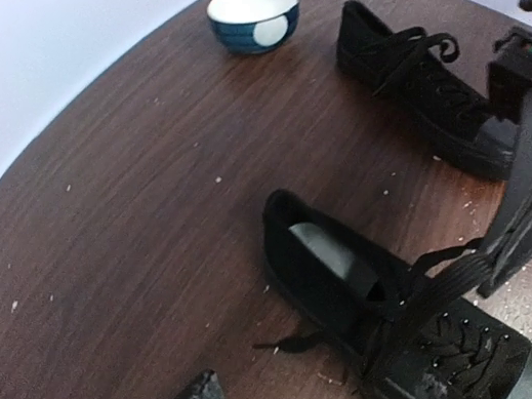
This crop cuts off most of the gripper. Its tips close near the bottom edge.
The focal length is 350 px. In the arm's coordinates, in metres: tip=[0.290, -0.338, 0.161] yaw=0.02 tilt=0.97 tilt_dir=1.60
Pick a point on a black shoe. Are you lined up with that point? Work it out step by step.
Black shoe: at (452, 116)
Spot straight below the gripper: (324, 395)
Gap right in the picture ≈ 0.118 m
Gap up in the picture ≈ 0.221 m
Picture right, in the arm's axes = (cos(yaw), sin(yaw)) = (cos(0.02), sin(0.02)) = (1.000, 0.020)
Picture up, in the arm's axes = (-sin(yaw), cos(yaw)) = (-0.020, 1.000)
Move = gap right × picture right + gap up × picture up = 0.118 × (1.000, 0.020) + 0.221 × (-0.020, 1.000) = (0.114, 0.223) m
Target = tip + move = (0.290, -0.338) + (0.114, 0.223) = (0.404, -0.115) m
Length of the move = √(0.114² + 0.223²) = 0.250 m
Lined up (within 0.02 m)? 0.250 ≥ 0.02, so no
